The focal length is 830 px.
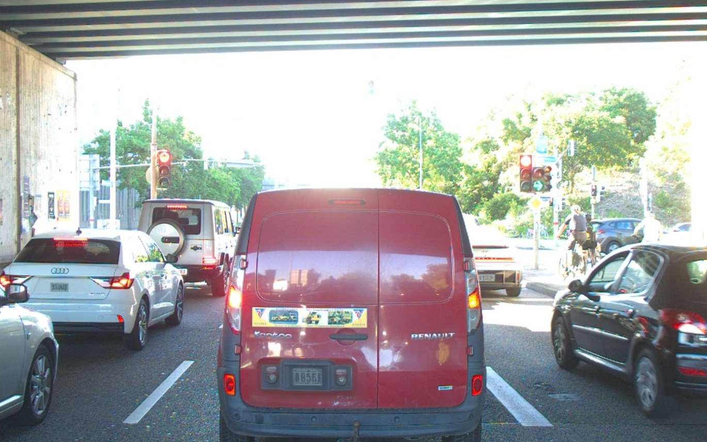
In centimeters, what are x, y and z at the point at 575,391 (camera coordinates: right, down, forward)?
(212, 155, 790)

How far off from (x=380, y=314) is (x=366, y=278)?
22 centimetres

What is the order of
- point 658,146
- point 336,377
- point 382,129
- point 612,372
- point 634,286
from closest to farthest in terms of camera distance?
point 336,377, point 634,286, point 612,372, point 658,146, point 382,129

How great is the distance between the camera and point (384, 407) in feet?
16.4

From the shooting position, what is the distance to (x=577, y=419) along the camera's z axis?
6.86 metres

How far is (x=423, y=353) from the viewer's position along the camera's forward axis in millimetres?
5053

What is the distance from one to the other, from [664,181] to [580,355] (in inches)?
2031

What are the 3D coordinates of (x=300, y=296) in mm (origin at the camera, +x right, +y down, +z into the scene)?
(-327, 440, 5046)

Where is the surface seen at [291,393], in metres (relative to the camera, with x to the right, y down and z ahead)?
(-0.38, 1.00, 5.04)

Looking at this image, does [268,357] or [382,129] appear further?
[382,129]

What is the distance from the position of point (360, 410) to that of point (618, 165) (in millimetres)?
72720

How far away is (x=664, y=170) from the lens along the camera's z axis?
55.9 m

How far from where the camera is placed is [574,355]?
29.9 feet

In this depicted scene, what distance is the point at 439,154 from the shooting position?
70.0 m

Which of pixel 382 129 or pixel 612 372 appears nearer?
pixel 612 372

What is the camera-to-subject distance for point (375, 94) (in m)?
26.4

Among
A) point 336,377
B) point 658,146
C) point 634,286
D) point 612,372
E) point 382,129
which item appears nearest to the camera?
point 336,377

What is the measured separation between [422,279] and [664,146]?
52.3 m

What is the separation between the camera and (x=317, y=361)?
16.5ft

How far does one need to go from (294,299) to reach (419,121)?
2712 inches

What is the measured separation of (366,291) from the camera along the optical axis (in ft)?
16.7

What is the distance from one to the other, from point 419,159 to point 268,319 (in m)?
70.8

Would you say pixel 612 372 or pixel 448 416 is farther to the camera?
pixel 612 372
